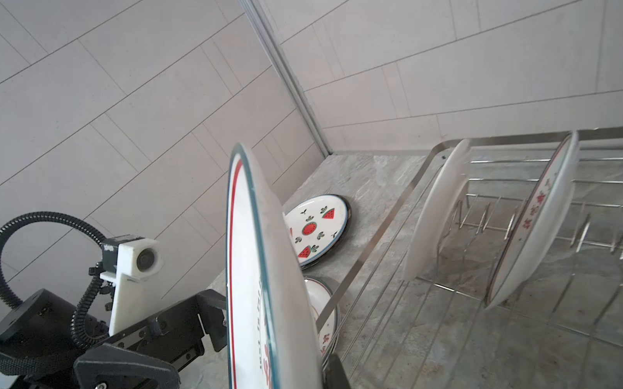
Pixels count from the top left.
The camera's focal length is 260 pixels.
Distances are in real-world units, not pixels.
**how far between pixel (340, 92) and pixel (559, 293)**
Around 24.0 inches

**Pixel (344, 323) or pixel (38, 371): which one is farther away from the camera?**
Pixel (344, 323)

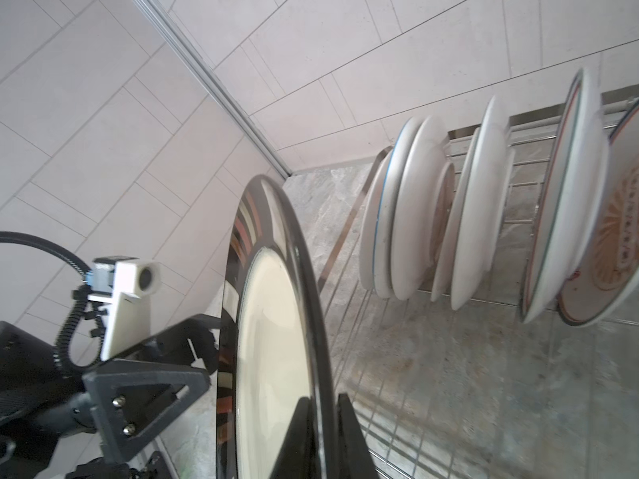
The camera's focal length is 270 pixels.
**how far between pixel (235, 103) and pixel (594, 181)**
Around 32.0 inches

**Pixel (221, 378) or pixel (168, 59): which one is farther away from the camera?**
Pixel (168, 59)

